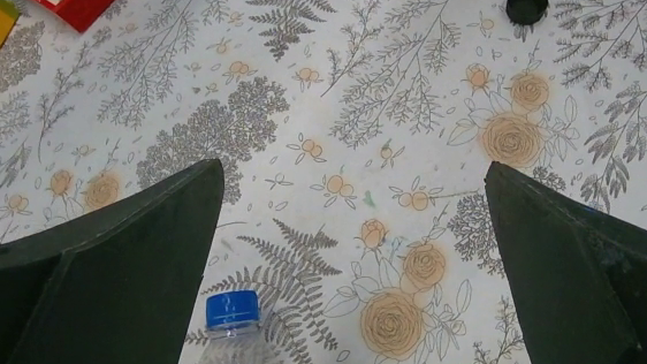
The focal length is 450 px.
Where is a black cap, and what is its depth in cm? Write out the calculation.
Pixel: (527, 1)
Endpoints: (507, 5), (548, 5)
Apparent size = 548 - 507 = 41 px
True size ~ 3.1 cm
Distance from the camera = focal length * true size / apparent size = 450 * 3.1 / 41 = 34.0 cm
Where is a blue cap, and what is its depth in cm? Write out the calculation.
Pixel: (228, 309)
Endpoints: (206, 312), (258, 304)
Apparent size = sqrt((258 - 206)**2 + (312 - 304)**2) = 53 px
True size ~ 2.9 cm
Distance from the camera = focal length * true size / apparent size = 450 * 2.9 / 53 = 24.6 cm
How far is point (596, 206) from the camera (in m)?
0.292
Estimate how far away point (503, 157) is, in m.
0.313
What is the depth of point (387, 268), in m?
0.295
